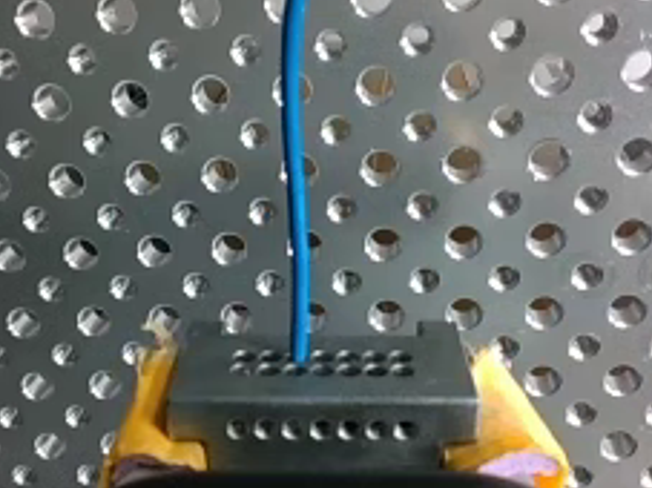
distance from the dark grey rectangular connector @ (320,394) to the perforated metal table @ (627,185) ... 12.4 cm.
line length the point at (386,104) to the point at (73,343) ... 10.8 cm.
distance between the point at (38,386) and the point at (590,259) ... 15.6 cm.
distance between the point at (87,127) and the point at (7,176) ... 2.6 cm.
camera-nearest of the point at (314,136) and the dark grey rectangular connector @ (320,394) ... The dark grey rectangular connector @ (320,394).
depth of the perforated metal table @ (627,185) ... 20.9 cm.
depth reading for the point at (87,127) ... 21.5 cm.
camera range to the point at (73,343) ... 23.7 cm.
